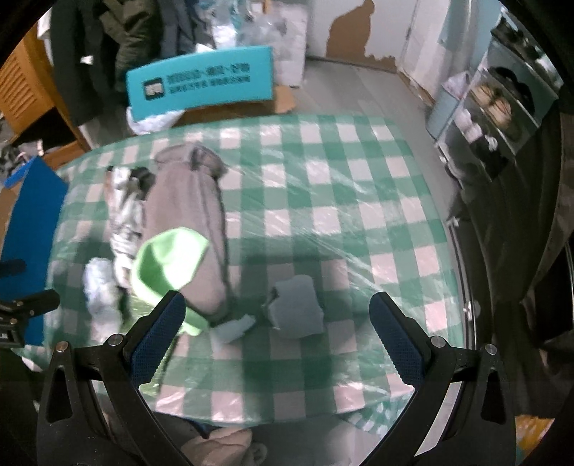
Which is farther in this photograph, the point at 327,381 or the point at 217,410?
the point at 327,381

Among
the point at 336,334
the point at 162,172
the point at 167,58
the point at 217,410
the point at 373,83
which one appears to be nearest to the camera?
the point at 217,410

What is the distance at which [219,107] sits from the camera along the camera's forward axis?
45.2 centimetres

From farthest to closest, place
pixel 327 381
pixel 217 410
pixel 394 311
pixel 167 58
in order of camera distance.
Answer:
pixel 167 58, pixel 327 381, pixel 217 410, pixel 394 311

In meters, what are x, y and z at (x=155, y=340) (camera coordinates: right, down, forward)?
(-0.049, 0.043, 0.071)

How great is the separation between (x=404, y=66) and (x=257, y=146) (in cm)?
166.2

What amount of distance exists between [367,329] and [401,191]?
0.605 feet

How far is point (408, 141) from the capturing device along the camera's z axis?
33.84 inches

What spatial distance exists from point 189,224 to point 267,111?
1.375 feet

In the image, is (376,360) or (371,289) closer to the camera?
(376,360)

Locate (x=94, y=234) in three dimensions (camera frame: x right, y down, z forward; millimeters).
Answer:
(-273, 5, 245)

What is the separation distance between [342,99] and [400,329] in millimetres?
1197

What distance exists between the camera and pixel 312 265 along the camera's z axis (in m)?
0.243

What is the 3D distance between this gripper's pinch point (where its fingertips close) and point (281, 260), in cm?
11.9

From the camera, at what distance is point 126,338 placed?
0.201ft

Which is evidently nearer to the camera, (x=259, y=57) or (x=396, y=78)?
(x=259, y=57)

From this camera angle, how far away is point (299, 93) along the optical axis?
985 mm

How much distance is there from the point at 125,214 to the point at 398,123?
118.5 centimetres

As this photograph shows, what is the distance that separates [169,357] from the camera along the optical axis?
18.6cm

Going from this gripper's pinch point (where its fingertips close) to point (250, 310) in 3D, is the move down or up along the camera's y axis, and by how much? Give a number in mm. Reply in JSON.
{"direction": "down", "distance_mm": 46}

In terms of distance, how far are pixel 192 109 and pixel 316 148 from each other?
0.332m

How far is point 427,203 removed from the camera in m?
0.250

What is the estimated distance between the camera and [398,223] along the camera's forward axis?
251 millimetres

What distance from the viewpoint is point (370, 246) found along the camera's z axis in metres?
0.246

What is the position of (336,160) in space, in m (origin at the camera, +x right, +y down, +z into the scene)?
(0.082, -0.101, 0.293)

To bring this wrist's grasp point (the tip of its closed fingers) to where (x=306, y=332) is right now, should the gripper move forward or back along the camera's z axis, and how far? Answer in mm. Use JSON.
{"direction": "forward", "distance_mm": 74}

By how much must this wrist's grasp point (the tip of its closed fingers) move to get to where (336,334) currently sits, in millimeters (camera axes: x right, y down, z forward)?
(59, 70, 77)
